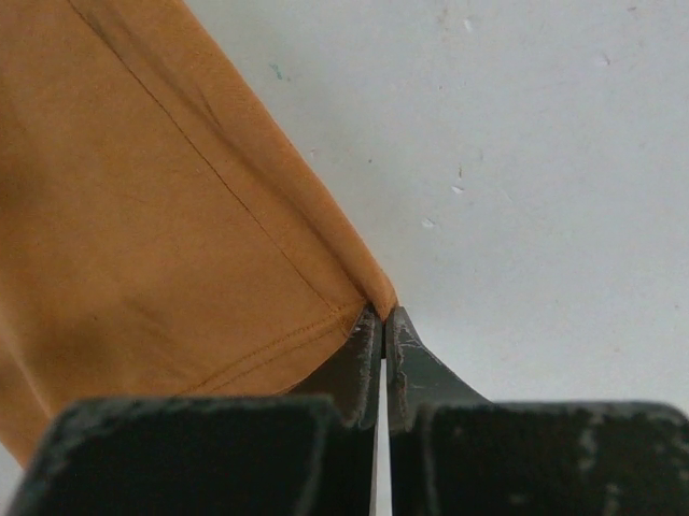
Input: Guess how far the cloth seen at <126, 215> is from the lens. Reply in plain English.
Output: Somewhere near 162 millimeters.
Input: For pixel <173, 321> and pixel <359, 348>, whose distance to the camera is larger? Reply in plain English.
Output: Pixel <173, 321> sits farther back.
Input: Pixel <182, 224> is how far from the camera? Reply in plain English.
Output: Maybe 158 millimeters.
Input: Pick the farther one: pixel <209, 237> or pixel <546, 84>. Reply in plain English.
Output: Farther: pixel <209, 237>
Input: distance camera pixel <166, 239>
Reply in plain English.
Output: 162 millimeters.
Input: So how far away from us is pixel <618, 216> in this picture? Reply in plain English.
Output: It's about 119 millimeters away.
